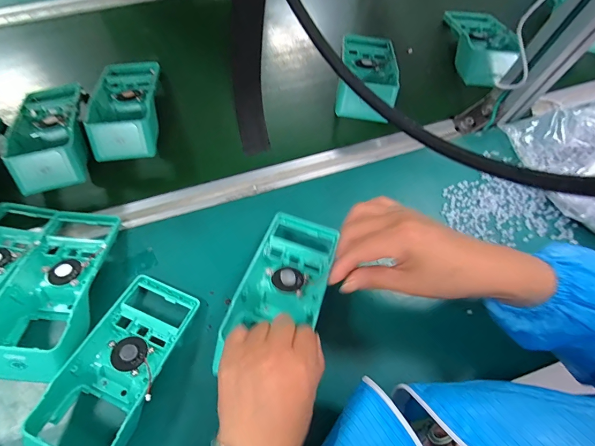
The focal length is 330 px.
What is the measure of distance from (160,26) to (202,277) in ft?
1.555

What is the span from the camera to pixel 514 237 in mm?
440

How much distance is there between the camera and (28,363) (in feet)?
0.935

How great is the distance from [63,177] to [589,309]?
0.542 meters

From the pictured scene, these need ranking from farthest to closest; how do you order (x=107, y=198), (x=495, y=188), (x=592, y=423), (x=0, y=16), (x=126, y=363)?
1. (x=0, y=16)
2. (x=495, y=188)
3. (x=107, y=198)
4. (x=126, y=363)
5. (x=592, y=423)

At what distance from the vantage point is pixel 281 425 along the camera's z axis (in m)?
0.228

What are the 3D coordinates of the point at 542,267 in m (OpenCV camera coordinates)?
(0.198, 0.037, 0.286)

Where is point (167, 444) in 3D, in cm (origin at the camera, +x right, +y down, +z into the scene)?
(-12.7, 21.6, 30.2)

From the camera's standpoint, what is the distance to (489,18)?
2.012 ft

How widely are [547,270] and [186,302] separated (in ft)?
1.112

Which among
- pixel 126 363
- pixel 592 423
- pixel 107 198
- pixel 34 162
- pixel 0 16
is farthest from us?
pixel 0 16

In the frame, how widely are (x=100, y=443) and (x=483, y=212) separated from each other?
1.693 ft

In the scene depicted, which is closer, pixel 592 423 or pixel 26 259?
pixel 592 423

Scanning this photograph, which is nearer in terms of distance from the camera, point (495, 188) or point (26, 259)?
point (26, 259)

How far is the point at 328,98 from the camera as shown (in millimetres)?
570

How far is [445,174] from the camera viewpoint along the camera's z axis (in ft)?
1.555

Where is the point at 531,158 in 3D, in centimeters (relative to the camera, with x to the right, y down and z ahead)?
(31.7, -8.7, 48.3)

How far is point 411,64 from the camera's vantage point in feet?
2.006

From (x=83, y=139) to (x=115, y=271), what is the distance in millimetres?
186

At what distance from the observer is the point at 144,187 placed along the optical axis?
0.432 meters

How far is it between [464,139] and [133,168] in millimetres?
471

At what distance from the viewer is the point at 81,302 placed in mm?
317

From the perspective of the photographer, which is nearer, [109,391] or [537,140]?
[109,391]
